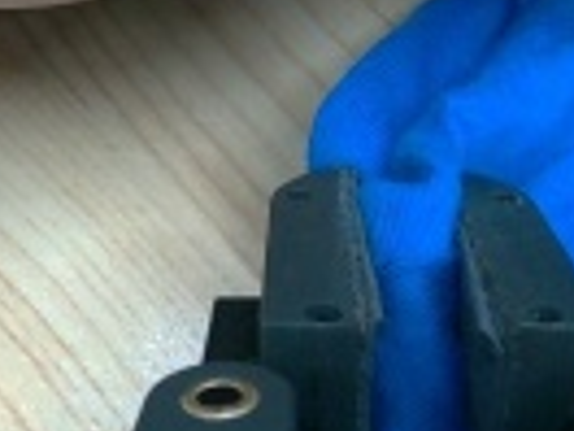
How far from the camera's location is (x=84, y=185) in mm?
123

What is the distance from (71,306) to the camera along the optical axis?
0.11 meters

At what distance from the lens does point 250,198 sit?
0.13m

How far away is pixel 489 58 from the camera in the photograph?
0.397ft

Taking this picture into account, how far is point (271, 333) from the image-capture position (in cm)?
7.5

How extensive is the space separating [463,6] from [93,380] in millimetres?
73

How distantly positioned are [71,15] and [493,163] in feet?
0.22

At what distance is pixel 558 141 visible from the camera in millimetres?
115

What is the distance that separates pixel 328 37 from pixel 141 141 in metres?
0.03

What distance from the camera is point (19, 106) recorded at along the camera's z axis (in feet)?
0.42

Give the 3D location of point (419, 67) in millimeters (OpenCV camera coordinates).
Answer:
(17, -19, 122)

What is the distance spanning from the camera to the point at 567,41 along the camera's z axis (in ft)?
0.39

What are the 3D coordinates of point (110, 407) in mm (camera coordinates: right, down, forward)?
(-20, 22, 109)

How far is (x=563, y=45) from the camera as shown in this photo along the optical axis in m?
0.12

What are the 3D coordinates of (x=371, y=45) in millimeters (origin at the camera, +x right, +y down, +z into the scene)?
(13, -26, 142)
